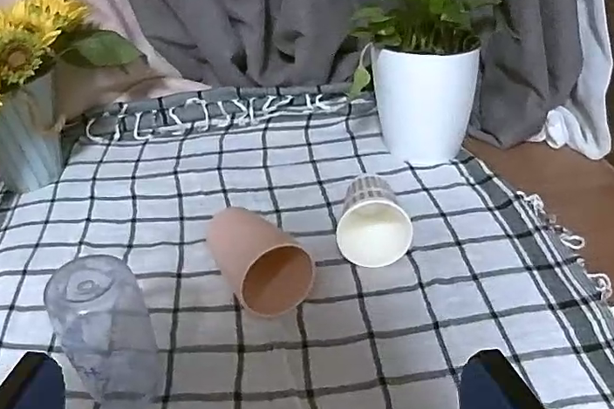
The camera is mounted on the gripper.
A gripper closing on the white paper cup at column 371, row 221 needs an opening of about 7.3 centimetres.
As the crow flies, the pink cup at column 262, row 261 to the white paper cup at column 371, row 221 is 11.2 centimetres.
